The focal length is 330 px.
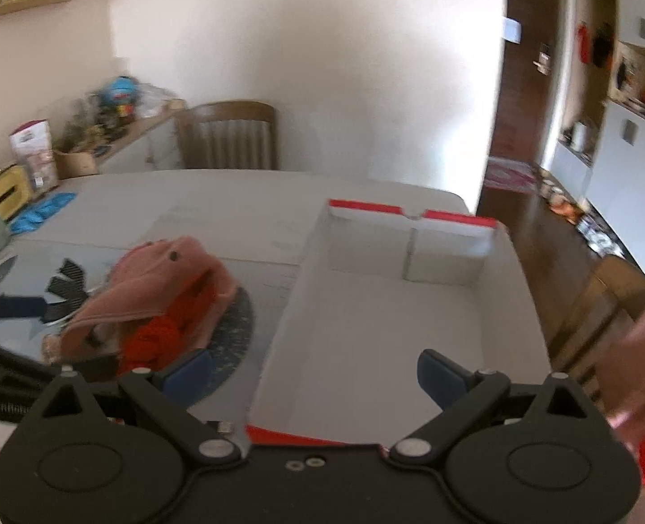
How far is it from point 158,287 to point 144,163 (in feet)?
3.187

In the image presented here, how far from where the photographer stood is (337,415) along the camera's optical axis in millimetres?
288

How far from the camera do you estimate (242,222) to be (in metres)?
0.555

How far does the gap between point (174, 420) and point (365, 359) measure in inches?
11.58

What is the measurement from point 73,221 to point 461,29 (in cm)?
134.9

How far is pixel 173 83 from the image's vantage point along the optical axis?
1.213 m

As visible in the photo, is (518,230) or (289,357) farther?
(518,230)

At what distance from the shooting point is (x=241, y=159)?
135.0 centimetres

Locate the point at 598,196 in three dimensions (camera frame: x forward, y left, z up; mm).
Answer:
(1725, -1946, 483)

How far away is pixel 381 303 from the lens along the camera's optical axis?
39.9 cm

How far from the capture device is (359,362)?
33.5 centimetres

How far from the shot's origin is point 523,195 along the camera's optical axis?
7.343 ft

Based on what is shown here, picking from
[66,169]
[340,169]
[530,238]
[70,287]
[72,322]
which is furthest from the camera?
[530,238]

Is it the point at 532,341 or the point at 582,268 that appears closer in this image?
the point at 532,341

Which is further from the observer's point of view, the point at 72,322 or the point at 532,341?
the point at 72,322

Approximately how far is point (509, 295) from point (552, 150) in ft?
9.621

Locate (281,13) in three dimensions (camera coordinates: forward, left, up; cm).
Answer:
(99.0, 14.6, 93.3)

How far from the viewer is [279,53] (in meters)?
1.102

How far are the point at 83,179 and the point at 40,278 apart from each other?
478mm

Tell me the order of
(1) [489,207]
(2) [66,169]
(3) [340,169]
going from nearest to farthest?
(2) [66,169], (3) [340,169], (1) [489,207]

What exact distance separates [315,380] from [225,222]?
0.344m

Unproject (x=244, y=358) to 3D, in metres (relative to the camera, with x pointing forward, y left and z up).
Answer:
(0.348, 0.085, -0.105)

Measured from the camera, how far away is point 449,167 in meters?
1.291
